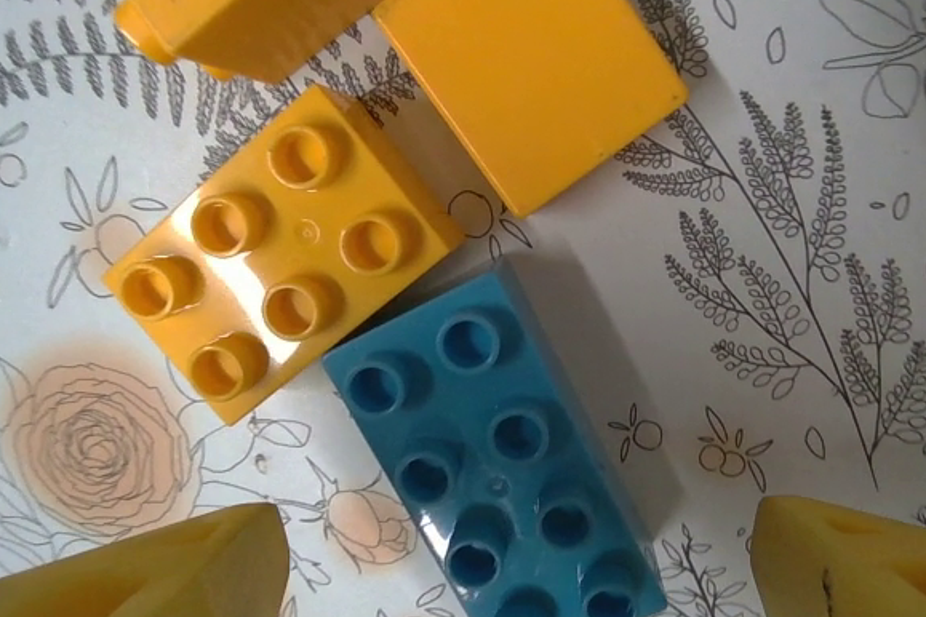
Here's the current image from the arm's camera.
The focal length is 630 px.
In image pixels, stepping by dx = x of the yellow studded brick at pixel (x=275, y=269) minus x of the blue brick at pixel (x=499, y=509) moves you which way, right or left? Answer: Left.
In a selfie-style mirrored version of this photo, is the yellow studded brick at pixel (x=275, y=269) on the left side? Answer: No.
